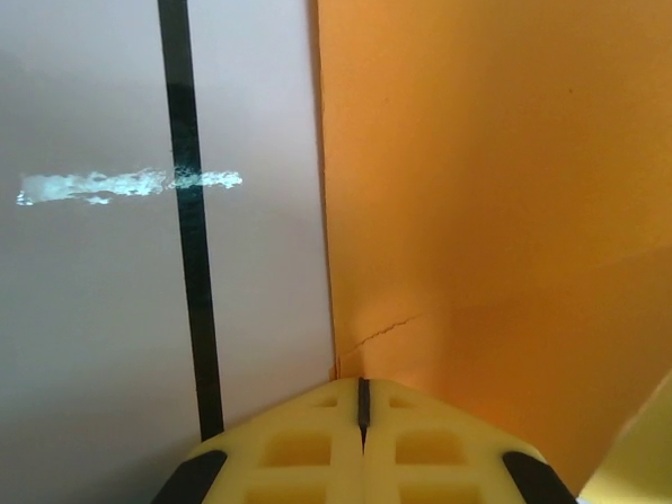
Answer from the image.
Is the orange paper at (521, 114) located on the left relative to the gripper in this image? Answer yes or no.
No.

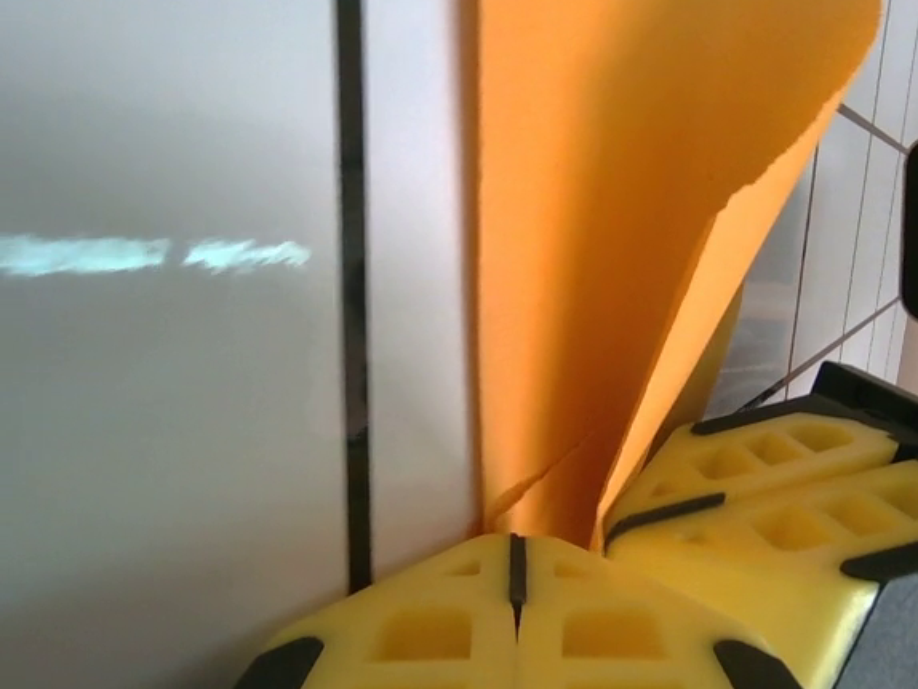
Is the orange paper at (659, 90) located on the left relative to the gripper in this image? Answer yes or no.
No.

